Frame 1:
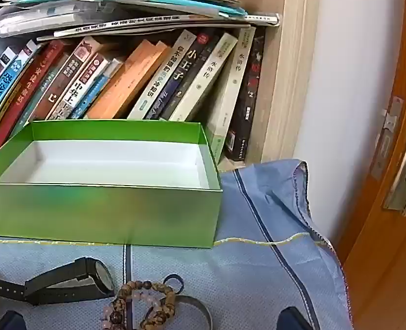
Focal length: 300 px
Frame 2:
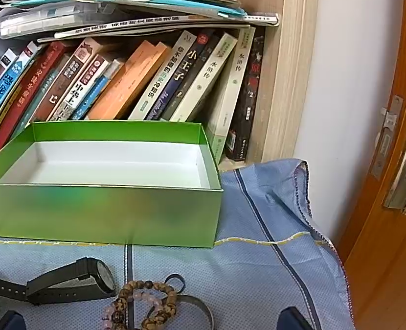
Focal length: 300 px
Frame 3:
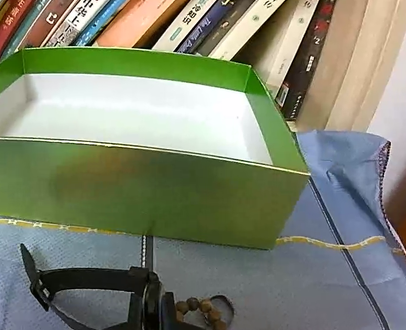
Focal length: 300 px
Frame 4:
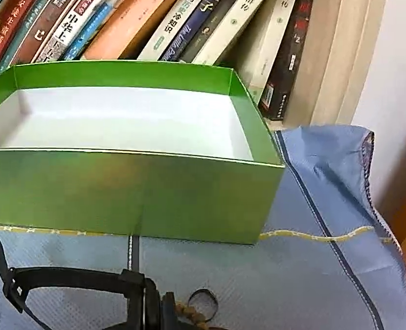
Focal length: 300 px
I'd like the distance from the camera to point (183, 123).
37.0cm

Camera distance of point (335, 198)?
28.3cm

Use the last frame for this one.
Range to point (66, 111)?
35.2cm

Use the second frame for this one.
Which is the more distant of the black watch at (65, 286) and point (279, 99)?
point (279, 99)

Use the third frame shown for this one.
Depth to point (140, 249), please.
19.4cm

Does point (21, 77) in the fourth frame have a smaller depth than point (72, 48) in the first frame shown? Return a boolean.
true

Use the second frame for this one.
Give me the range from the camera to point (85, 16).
33.3cm

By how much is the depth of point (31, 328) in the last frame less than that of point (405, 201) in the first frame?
25.0cm

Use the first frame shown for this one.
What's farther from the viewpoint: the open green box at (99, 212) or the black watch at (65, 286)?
the open green box

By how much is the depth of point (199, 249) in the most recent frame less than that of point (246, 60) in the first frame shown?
22.6cm

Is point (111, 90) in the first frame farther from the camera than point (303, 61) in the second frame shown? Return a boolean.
true

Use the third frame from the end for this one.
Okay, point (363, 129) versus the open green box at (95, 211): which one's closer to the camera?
the open green box at (95, 211)

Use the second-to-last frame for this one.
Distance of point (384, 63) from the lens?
25.4cm

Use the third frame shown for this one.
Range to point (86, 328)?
13.7cm

